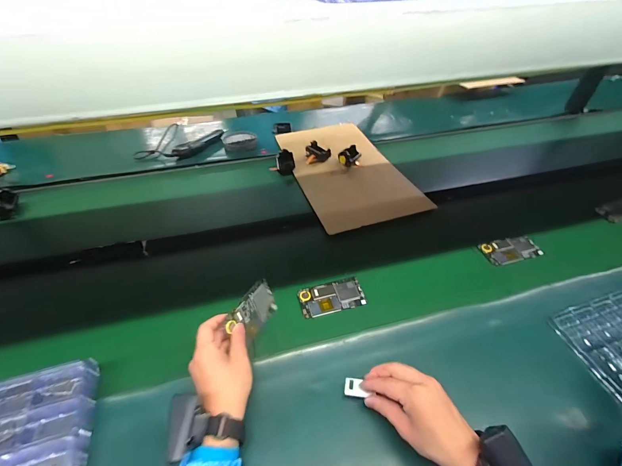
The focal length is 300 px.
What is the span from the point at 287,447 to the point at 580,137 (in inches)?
54.94

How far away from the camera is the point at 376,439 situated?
0.42 meters

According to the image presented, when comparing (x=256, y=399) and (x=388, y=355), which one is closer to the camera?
(x=256, y=399)

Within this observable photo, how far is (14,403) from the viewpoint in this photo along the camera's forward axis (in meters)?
0.44

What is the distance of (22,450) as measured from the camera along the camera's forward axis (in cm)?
39.6

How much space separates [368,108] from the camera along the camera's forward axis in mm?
1348

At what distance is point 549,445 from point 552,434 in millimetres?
17

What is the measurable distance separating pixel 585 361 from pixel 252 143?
979 mm

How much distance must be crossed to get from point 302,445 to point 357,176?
2.277 feet

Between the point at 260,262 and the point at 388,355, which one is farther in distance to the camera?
the point at 260,262

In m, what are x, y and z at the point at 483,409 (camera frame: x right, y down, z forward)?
(0.272, 0.279, 0.481)

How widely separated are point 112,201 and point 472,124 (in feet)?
4.53

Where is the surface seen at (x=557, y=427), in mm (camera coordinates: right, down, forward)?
(362, 287, 450)

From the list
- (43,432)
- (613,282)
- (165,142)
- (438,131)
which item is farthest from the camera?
(438,131)

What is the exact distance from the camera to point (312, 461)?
1.352 ft

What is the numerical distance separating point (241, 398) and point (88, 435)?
22.1cm

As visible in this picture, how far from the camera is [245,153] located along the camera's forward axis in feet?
3.30

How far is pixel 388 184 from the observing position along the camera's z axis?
872mm

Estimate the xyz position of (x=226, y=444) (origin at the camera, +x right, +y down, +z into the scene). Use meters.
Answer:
(-0.103, 0.257, 0.371)

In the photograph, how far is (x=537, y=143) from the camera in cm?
123.6

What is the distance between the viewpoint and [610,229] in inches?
32.79

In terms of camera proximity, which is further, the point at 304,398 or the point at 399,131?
the point at 399,131

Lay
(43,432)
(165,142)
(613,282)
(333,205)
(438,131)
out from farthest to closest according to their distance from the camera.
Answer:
(438,131) → (165,142) → (333,205) → (613,282) → (43,432)
